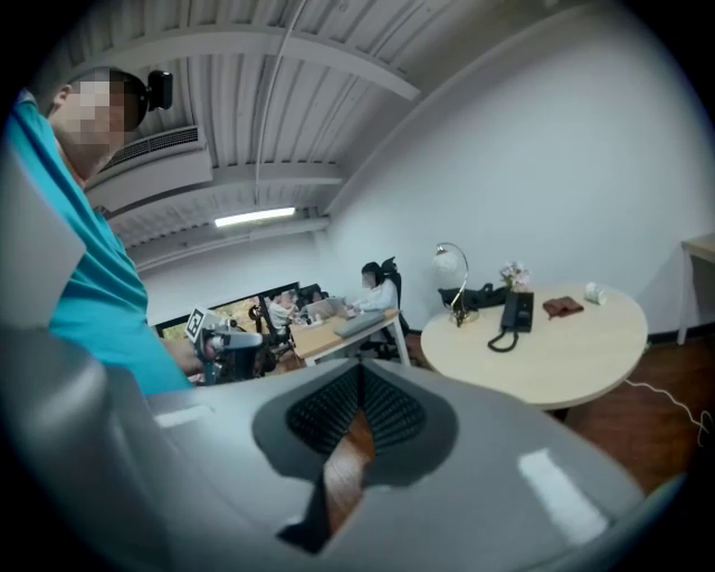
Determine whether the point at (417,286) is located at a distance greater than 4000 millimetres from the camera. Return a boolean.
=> false
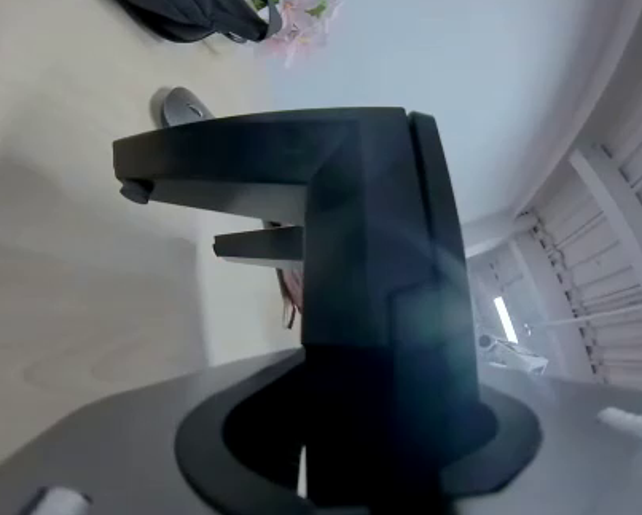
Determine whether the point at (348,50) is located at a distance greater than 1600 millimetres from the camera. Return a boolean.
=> false
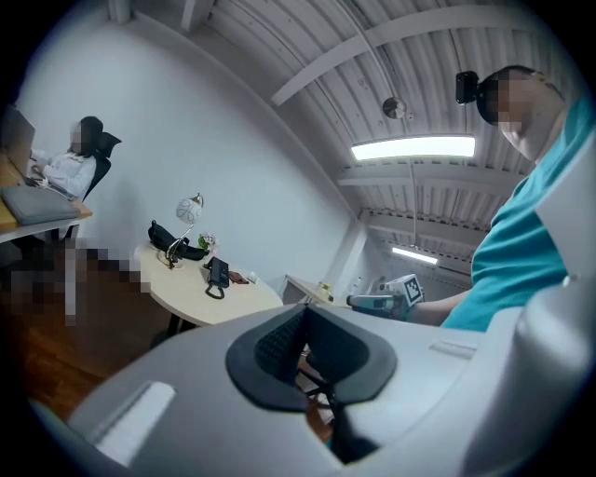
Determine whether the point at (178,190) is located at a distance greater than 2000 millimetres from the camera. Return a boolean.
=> false
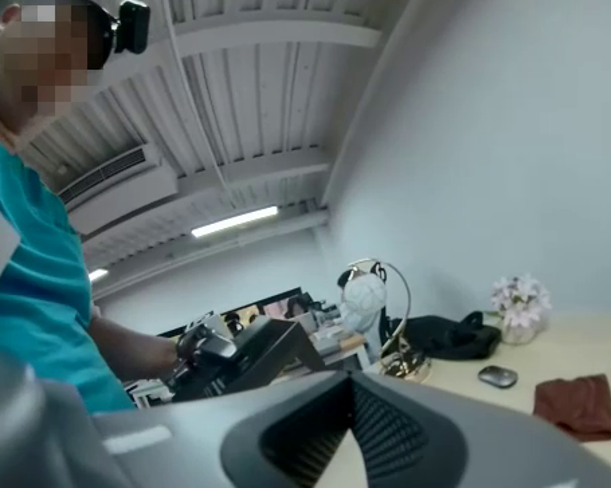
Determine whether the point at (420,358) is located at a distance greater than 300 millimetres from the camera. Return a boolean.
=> true
